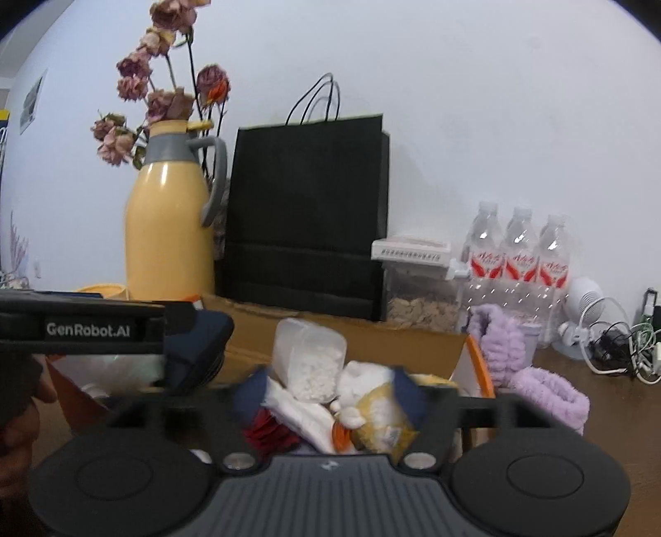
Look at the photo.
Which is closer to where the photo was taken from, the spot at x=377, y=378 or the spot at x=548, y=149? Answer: spot at x=377, y=378
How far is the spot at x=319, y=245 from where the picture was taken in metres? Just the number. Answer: 0.440
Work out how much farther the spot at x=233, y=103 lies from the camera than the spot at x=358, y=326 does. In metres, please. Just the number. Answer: 0.221
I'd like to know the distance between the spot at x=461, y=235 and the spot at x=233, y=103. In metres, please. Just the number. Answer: 0.532
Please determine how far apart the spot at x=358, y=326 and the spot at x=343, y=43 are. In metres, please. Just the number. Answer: 0.538
